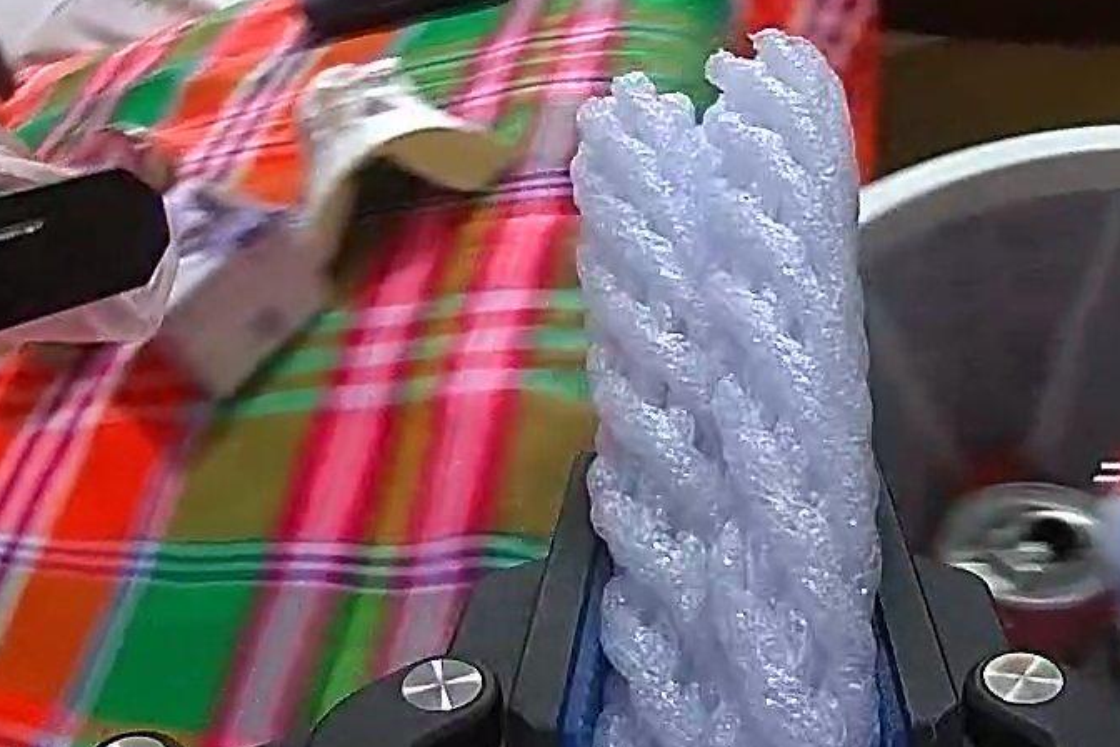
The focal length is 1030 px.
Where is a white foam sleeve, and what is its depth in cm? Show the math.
Position in the image: (732, 479)
Opposite edges: (592, 512), (874, 512)
Size in pixels = 874 - 592 = 282 px
Real size ≈ 2.6 cm
Distance from the camera = focal length × real size / size in pixels = 1030 × 2.6 / 282 = 9.5 cm
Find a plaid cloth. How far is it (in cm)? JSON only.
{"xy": [29, 561], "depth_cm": 24.7}
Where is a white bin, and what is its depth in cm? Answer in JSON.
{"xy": [1074, 297], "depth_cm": 29.7}
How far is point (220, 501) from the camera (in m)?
0.251
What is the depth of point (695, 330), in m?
0.105
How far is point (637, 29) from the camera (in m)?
0.397
